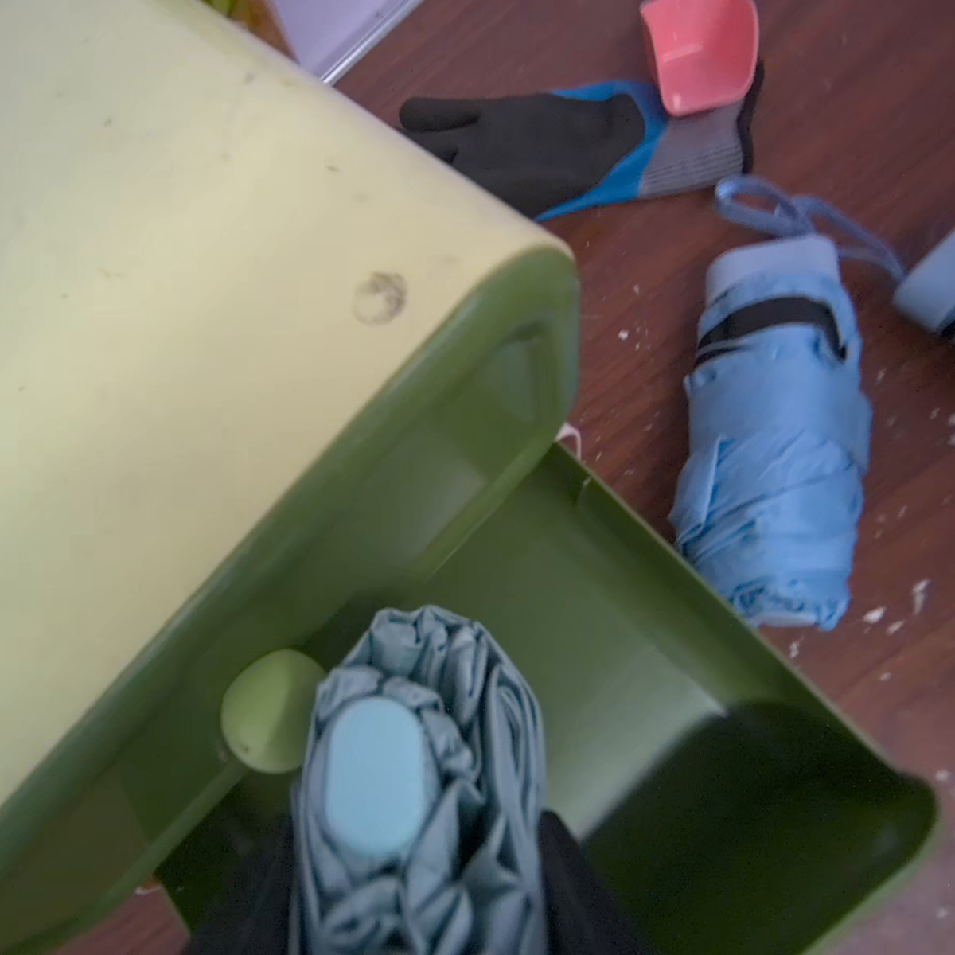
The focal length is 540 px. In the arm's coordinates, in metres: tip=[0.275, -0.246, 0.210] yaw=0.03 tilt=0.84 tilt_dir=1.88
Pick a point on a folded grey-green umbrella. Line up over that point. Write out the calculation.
Folded grey-green umbrella: pixel (423, 776)
Where the gripper would land: (402, 823)
Gap right in the image: about 0.011 m
Gap up in the image: about 0.010 m
Image right, in the arm's axes = (cos(yaw), sin(yaw)) = (cos(0.03), sin(0.03)) = (1.000, 0.030)
Image up, in the arm's axes = (-sin(yaw), cos(yaw)) = (-0.030, 1.000)
Move = gap right * image right + gap up * image up = 0.011 * (1.000, 0.030) + 0.010 * (-0.030, 1.000) = (0.011, 0.010) m
Goal = tip + move = (0.275, -0.246) + (0.011, 0.010) = (0.286, -0.236) m
Length of the move = sqrt(0.011^2 + 0.010^2) = 0.015 m
Lined up before the move (within 0.02 m)? 0.015 < 0.02, so yes
